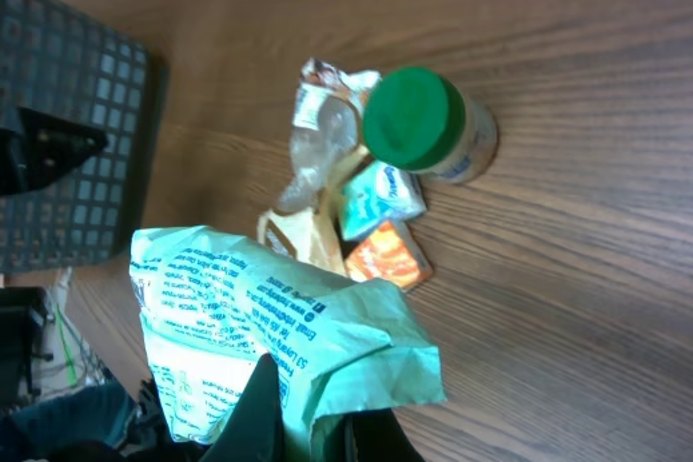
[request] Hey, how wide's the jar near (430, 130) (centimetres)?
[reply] I'd say 5.8 cm.
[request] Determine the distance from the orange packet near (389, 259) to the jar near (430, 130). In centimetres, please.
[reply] Straight line: 11.7 cm.
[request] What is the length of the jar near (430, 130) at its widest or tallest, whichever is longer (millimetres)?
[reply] Approximately 99 mm.
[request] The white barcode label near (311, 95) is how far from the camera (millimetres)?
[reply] Roughly 384 mm.
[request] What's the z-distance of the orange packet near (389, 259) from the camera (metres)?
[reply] Roughly 0.344 m from the viewpoint.
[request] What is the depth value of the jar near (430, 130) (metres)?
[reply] I'd estimate 0.266 m.
